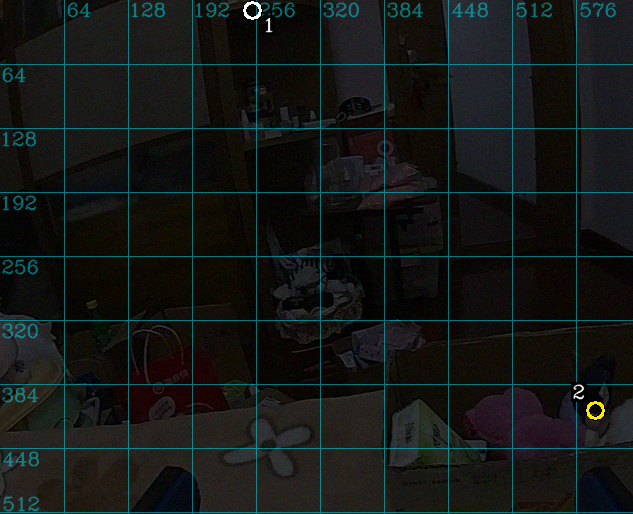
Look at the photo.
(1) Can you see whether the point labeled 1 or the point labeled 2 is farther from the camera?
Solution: the point labeled 1
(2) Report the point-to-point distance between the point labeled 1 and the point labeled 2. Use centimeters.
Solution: around 133.8 centimeters
